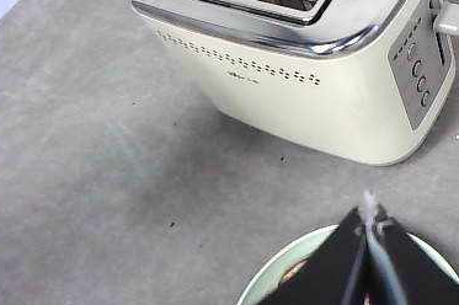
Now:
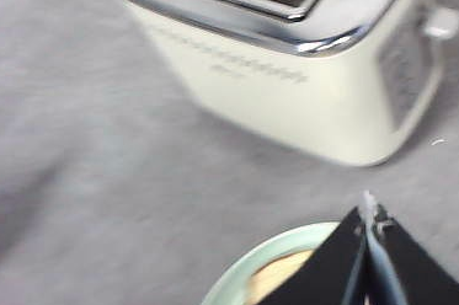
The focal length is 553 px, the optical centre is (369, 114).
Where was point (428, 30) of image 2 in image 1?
[440, 27]
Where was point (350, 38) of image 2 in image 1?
[361, 39]
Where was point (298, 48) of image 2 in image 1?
[311, 51]
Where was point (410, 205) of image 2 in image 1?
[432, 202]
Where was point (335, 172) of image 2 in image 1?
[355, 173]
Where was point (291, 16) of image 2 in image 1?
[301, 20]
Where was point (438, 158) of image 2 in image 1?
[458, 153]
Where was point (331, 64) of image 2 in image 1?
[345, 65]
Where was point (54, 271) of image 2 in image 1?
[86, 281]
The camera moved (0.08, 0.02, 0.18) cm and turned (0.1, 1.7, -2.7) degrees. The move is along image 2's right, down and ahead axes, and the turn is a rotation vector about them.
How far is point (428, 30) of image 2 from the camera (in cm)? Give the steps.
In image 1: (440, 27)
Lens distortion: small
Without the rotation = (440, 27) rotated by (-0.1, -1.7, 2.7) degrees = (427, 31)
Disparity in x = 427 − 428 = -1 px, too small to triangulate
Estimated depth ≈ 44.1 cm
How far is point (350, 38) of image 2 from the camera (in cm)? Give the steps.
In image 1: (361, 39)
Lens distortion: small
Without the rotation = (361, 39) rotated by (-0.1, -1.7, 2.7) degrees = (348, 39)
Disparity in x = 348 − 350 = -2 px, too small to triangulate
Estimated depth ≈ 37.9 cm
